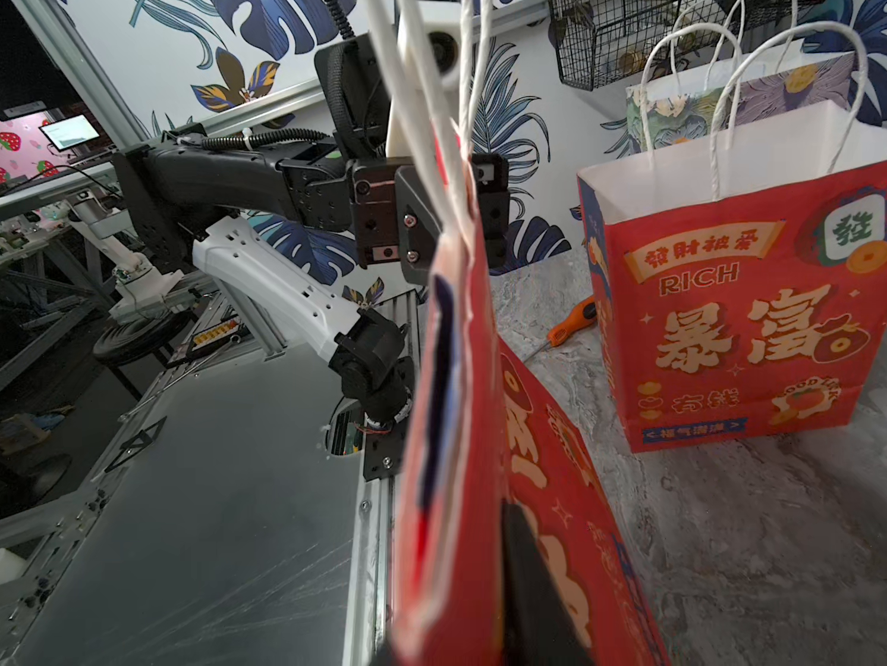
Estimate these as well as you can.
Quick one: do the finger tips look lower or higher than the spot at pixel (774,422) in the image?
Lower

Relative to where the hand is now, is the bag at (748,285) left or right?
Right

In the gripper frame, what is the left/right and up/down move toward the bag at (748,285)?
Right 8.1 inches; down 1.6 inches

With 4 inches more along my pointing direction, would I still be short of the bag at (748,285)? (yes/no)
Yes

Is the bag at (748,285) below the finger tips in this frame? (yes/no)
No

